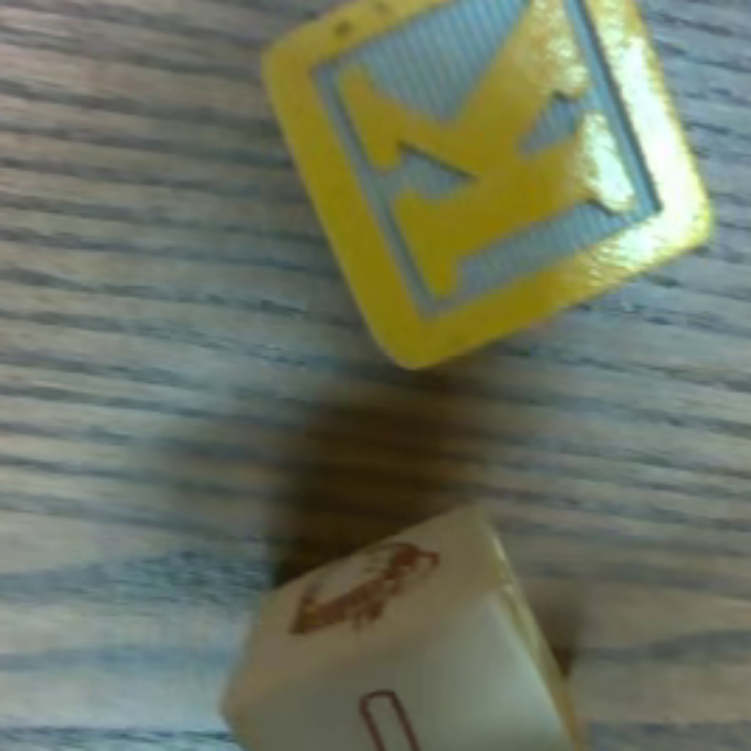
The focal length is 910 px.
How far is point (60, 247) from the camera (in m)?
0.106
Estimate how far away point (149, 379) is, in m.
0.110
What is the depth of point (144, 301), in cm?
10.8
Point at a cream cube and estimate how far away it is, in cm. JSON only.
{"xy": [399, 715], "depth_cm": 8.9}
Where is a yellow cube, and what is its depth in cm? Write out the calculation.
Location: (480, 124)
Endpoints: (319, 213), (660, 76)
Size in the image = √((660 - 319)² + (213 - 76)²) = 367 px
Real size ≈ 3.0 cm
Depth = focal length × real size / size in the image = 910 × 3.0 / 367 = 7.4 cm
